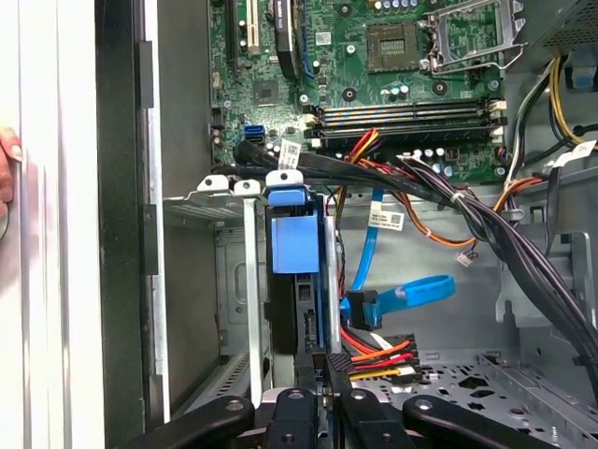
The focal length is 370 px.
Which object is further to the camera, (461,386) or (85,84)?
(85,84)

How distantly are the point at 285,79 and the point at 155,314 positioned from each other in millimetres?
233

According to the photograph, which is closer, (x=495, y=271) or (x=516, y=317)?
(x=516, y=317)

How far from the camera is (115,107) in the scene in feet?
0.539

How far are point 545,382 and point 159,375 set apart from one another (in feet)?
0.849

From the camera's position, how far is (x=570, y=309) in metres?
0.190

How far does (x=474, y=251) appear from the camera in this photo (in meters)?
0.313

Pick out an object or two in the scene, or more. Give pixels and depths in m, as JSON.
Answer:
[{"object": "disk", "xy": [295, 248], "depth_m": 0.172}]

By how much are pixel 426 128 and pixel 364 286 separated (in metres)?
0.140

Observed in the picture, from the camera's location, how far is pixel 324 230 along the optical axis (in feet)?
0.600

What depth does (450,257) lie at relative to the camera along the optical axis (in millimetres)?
318

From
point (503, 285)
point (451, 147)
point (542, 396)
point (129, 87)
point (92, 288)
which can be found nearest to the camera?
point (129, 87)

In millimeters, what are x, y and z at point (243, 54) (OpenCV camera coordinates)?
(-46, -151, 321)

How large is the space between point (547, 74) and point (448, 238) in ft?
0.492

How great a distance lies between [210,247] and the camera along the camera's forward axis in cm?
31.5

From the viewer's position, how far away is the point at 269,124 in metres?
0.318

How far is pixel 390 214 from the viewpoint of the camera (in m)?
0.266

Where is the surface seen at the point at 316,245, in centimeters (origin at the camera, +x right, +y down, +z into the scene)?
(0.9, 0.8, 17.1)
